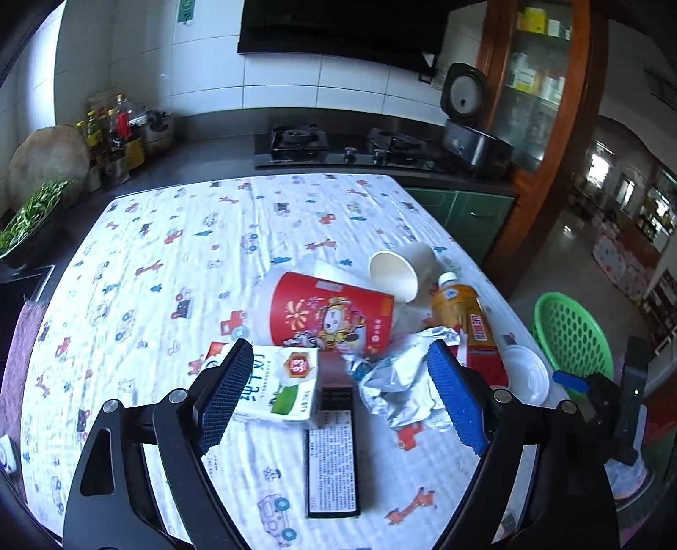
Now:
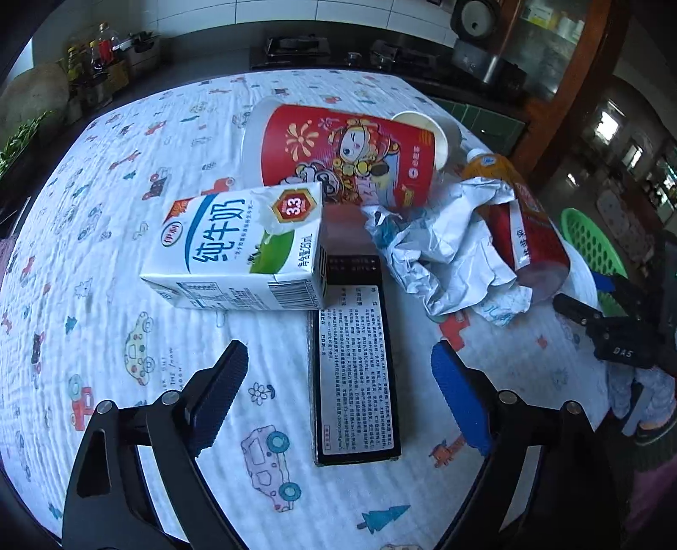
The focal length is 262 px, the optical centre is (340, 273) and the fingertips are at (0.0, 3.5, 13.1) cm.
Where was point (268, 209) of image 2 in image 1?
[281, 365]
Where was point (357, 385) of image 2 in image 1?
[333, 473]
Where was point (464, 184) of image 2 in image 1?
[419, 336]
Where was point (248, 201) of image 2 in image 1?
[267, 356]
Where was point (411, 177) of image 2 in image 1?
[374, 341]
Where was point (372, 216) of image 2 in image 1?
[349, 363]
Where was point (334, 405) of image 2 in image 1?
[317, 484]
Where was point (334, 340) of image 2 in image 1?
[319, 446]
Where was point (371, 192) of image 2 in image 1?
[347, 349]
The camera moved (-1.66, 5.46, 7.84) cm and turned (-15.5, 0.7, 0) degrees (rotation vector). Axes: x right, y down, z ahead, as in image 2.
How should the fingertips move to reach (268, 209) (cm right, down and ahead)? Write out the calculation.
Match in image 1: (281, 365)
Lens distortion: too large to triangulate
Depth by eye ≈ 14.1 cm
Right of the camera ≈ -4.1 cm
Down from the camera ≈ -3.6 cm
Offset = (right, down, depth) - fingertips = (-4.1, -3.6, 14.1) - (0.0, 3.5, 13.1) = (-4.1, -7.1, 1.0) cm
Is that point where the fingertips would close? no
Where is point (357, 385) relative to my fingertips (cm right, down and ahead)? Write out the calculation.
Match in image 1: (333, 473)
Lens distortion: too large to triangulate
Depth by eye ≈ 12.6 cm
Right of the camera ≈ 0.9 cm
Down from the camera ≈ 5.8 cm
Offset = (right, down, depth) - fingertips = (0.9, 5.8, 12.6) - (0.0, 3.5, 13.1) = (0.9, 2.3, -0.5) cm
Is that point where the fingertips would close? no
